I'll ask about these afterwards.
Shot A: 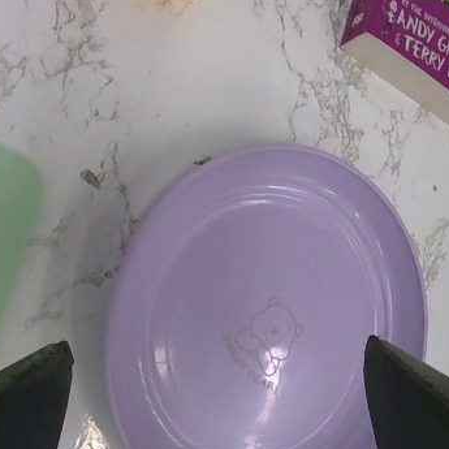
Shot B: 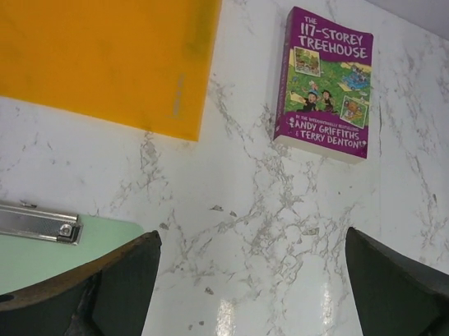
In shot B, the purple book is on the right.
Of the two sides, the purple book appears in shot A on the right.
